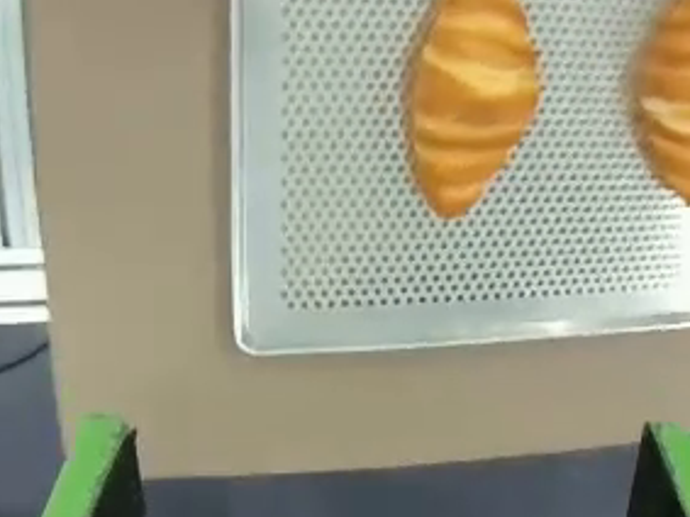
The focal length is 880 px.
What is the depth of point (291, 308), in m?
0.526
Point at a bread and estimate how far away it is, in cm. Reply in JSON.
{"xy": [476, 64], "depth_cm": 46.2}
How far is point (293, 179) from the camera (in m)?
0.506
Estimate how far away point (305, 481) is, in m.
1.591
